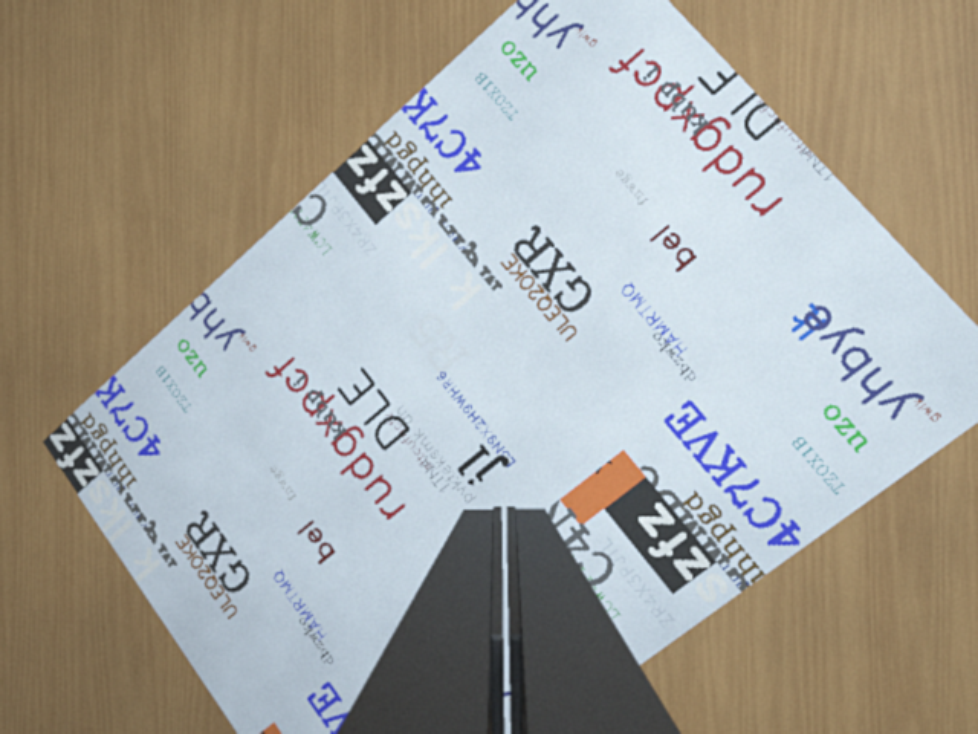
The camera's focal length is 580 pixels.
Q1. Should you shift left or right to be lined up with the spot at pixel (231, 471)? Use a full sentence.
A1. The lateral correction needed for the spot at pixel (231, 471) is to the left.

Q2. What 3D move, in the hand's own frame, puts the fingertips on the sheet of paper located at (521, 357)? Use a full sentence.
A2. The end effector reaches the sheet of paper located at (521, 357) with its fingertips after moving 0.007 metres right, 0.014 metres up and 0.099 metres forward.

Q3. How far off is the spot at pixel (40, 681) from the hand's fingertips? Use a full sentence.
A3. The straight-line distance between the gripper tips and the spot at pixel (40, 681) is 0.247 metres.

Q4. Teleop check — nudging the hand 0.3 metres forward, would it still be short of the spot at pixel (200, 181)?
A4. No.

Q5. Before grasping the spot at pixel (200, 181), should you move the gripper right?
A5. No.

Q6. you need to point at the spot at pixel (200, 181) - up or down in your camera picture? Use a full sentence.
A6. As shown by the wrist cam, the gripper reaches the spot at pixel (200, 181) in aim by moving up.

Q7. If the gripper moves 0.3 metres in the direction it points, is it still short of the spot at pixel (231, 471), or not?
A7. No.

